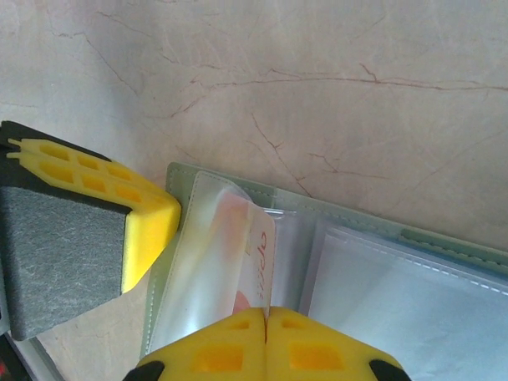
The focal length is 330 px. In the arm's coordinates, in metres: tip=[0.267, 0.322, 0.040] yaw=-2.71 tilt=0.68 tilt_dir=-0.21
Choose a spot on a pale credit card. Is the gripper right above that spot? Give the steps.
Pale credit card: pixel (260, 251)
Going straight down, the gripper lands at: (309, 294)
Offset right in the image: about -0.008 m
Offset up in the image: about 0.018 m
Image right, in the arm's axes = (cos(yaw), sin(yaw)) = (cos(-2.71), sin(-2.71)) = (-0.908, -0.418)
Image up, in the arm's axes = (-sin(yaw), cos(yaw)) = (0.418, -0.908)
Move = offset right * image right + offset up * image up = -0.008 * (-0.908, -0.418) + 0.018 * (0.418, -0.908) = (0.015, -0.013) m
Target = tip + move = (0.267, 0.322) + (0.015, -0.013) = (0.282, 0.309) m
Length of the move = sqrt(0.015^2 + (-0.013)^2) = 0.01985 m
Lined up (within 0.02 m)? 0.01985 < 0.02, so yes
